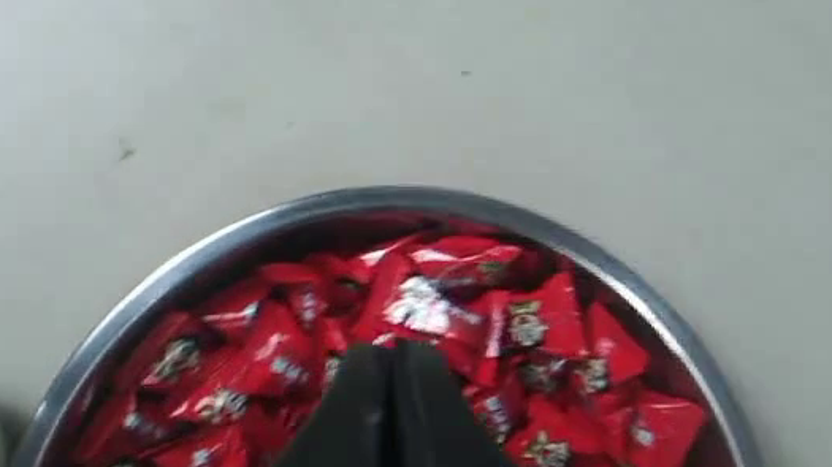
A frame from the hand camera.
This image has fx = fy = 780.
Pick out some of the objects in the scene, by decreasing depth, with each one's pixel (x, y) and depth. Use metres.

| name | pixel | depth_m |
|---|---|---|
| red wrapped candy | [542, 372] | 0.264 |
| red wrapped candy | [232, 312] | 0.255 |
| red wrapped candy | [305, 290] | 0.254 |
| red wrapped candy | [400, 296] | 0.251 |
| red wrapped candy | [179, 350] | 0.251 |
| red wrapped candy | [450, 261] | 0.250 |
| red wrapped candy | [547, 318] | 0.249 |
| red wrapped candy | [125, 425] | 0.248 |
| red wrapped candy | [615, 358] | 0.244 |

